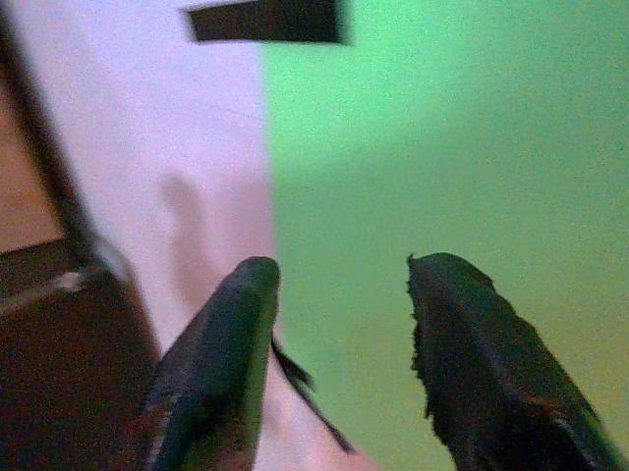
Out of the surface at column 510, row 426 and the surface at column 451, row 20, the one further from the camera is the surface at column 451, row 20.
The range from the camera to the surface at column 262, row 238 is 239 mm.
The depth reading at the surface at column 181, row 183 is 293 mm.
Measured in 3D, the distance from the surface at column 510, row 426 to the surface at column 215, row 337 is 48 mm.
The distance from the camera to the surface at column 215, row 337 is 65 mm.
